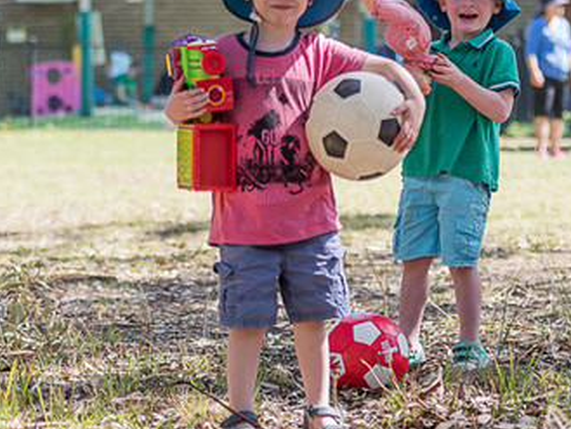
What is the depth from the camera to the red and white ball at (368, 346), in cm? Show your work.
Opposite edges: (329, 351), (408, 351)
Physical size across the line of sight ≈ 22.7 cm
Apparent size = 408 - 329 = 79 px
Focal length ≈ 1410 px
Depth = focal length * physical size / apparent size = 1410 * 22.7 / 79 = 405.2 cm
